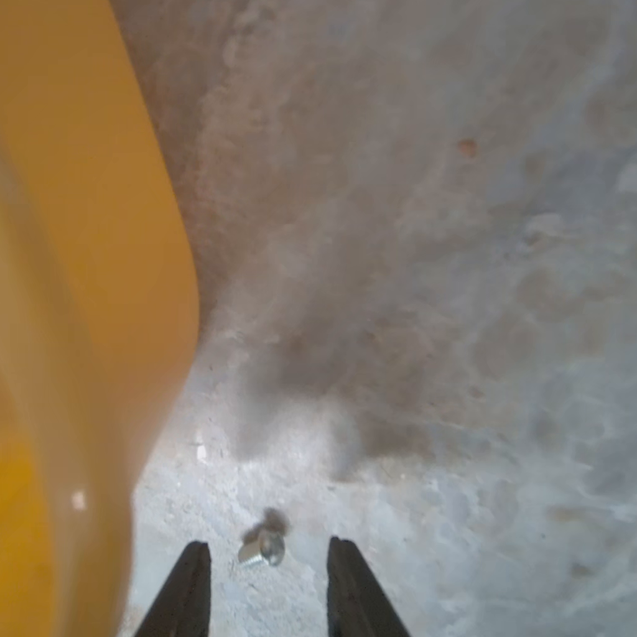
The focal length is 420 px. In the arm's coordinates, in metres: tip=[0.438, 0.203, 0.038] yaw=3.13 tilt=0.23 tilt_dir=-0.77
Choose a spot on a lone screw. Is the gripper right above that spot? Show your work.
Lone screw: at (263, 552)
Going straight down, the gripper lands at: (284, 497)
Gap right in the image ≈ -0.006 m
Gap up in the image ≈ -0.018 m
Image right, in the arm's axes = (cos(yaw), sin(yaw)) = (cos(3.13), sin(3.13)) = (-1.000, 0.012)
Image up, in the arm's axes = (-sin(yaw), cos(yaw)) = (-0.012, -1.000)
Move = gap right · image right + gap up · image up = -0.006 · (-1.000, 0.012) + (-0.018) · (-0.012, -1.000) = (0.006, 0.018) m
New position = tip + move = (0.438, 0.203) + (0.006, 0.018) = (0.444, 0.221) m
Length of the move = √(0.006² + 0.018²) = 0.019 m
Lined up (within 0.02 m)? 0.019 < 0.02, so yes
